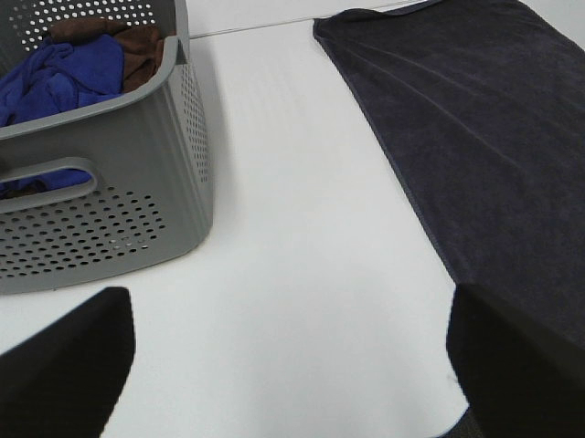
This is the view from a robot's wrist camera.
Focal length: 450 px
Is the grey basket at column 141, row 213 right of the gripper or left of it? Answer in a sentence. Relative to my fingers, the grey basket at column 141, row 213 is on my left.
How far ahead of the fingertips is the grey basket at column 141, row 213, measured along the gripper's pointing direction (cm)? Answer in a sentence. The approach-axis offset between the TCP and the grey basket at column 141, row 213 is 23.4cm.
